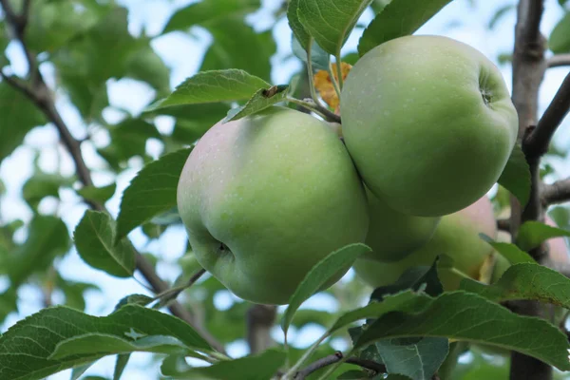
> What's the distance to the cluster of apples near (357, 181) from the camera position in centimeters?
42.6 centimeters.
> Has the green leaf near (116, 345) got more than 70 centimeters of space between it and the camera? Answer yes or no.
No.
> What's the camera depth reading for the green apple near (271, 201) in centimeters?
40.4 centimeters.
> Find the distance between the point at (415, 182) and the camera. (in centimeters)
41.2 centimeters.
